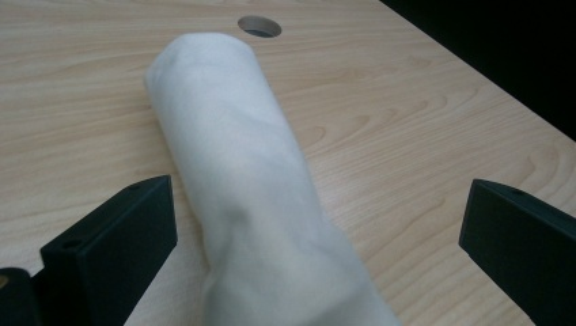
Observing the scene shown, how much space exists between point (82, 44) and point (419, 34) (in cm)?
40.6

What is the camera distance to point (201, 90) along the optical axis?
5.96 inches

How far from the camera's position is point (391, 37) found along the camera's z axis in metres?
0.389

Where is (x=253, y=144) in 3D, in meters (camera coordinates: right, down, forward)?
(-0.016, -0.009, 0.138)

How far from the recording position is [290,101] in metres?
0.255

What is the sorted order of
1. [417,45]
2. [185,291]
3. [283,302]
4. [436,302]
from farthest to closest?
[417,45] > [436,302] > [185,291] > [283,302]

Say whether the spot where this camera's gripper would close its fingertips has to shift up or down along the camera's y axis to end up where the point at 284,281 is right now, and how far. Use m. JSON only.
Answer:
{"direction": "down", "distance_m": 0.033}

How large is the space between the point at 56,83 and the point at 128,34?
0.085 m

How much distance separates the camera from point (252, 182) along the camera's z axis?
0.121 metres

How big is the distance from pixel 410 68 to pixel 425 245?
0.762 feet

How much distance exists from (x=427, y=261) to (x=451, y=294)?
21 mm

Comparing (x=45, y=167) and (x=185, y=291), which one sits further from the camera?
(x=45, y=167)

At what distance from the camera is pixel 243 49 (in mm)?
187

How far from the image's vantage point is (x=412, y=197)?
0.698 ft

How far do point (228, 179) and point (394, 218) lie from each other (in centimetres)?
12.7

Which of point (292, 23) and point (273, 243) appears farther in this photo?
point (292, 23)

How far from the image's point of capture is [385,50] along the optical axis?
0.359 metres

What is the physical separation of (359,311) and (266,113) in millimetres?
103

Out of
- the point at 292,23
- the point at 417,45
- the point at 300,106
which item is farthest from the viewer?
the point at 417,45

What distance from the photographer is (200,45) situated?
171mm

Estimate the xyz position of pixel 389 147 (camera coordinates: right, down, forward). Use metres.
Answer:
(0.083, -0.013, 0.243)

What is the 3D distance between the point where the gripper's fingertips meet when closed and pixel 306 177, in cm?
3.5

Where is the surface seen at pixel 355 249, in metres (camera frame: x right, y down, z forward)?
(0.040, 0.051, 0.177)

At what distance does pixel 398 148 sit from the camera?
245mm

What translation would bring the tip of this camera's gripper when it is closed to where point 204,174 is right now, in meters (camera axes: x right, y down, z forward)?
(-0.045, -0.003, 0.013)

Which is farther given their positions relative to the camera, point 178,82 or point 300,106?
point 300,106

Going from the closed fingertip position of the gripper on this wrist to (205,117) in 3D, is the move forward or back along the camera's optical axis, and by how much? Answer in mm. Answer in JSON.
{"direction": "forward", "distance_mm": 27}
